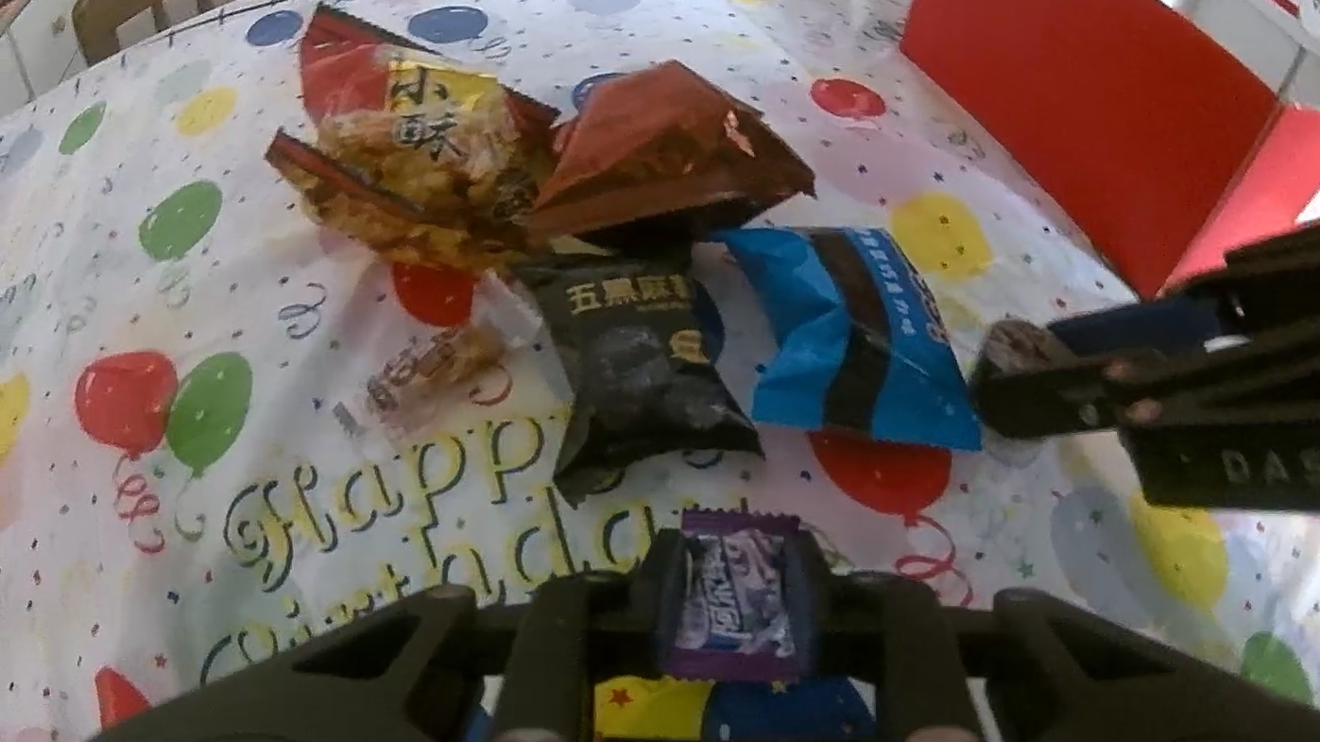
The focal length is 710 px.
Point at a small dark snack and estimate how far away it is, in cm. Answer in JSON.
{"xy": [651, 395], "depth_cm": 17.2}
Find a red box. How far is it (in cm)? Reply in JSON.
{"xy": [1171, 105], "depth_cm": 21.4}
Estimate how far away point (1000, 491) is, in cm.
19.4
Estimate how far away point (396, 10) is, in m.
0.336
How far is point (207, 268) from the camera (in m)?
0.205
